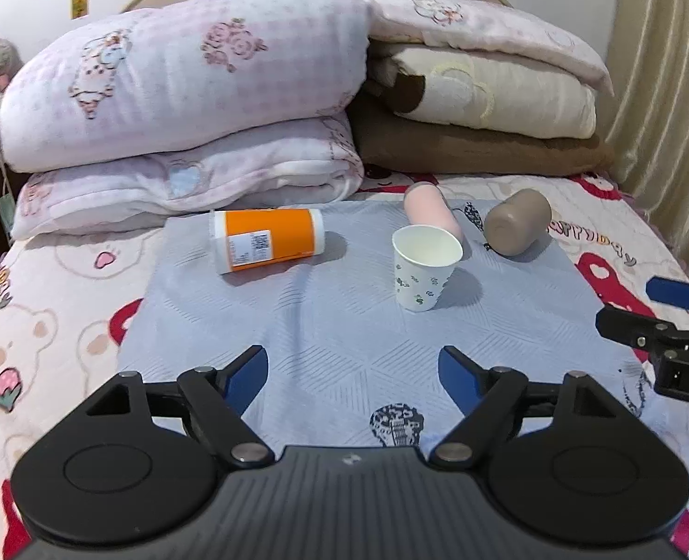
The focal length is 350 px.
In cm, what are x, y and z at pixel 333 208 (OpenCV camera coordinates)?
(-1.7, -10.8, 52.3)

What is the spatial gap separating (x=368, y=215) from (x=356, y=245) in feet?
0.233

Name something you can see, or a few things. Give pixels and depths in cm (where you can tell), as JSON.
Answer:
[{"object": "orange bottle", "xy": [266, 246], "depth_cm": 40.2}, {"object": "pale blue cloth", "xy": [335, 336], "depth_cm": 37.2}, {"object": "curtain", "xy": [671, 99]}]

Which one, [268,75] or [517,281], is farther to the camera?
[517,281]

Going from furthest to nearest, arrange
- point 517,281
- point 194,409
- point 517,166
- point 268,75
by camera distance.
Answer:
1. point 517,166
2. point 517,281
3. point 268,75
4. point 194,409

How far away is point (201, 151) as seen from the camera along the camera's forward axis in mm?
478

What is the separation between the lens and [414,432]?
29.5cm

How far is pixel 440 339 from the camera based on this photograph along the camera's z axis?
1.219 feet

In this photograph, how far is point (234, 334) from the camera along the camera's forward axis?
1.212ft

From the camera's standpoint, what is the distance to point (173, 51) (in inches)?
13.63

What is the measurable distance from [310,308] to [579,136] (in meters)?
0.706

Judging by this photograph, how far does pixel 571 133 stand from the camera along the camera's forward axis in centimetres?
60.3

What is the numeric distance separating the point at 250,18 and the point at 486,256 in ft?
1.529

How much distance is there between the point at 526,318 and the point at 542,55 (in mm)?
541

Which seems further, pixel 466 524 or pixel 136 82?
pixel 136 82

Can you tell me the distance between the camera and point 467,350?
360mm

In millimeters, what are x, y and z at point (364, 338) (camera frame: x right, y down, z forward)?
(21, 63, 372)

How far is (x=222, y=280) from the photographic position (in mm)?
428
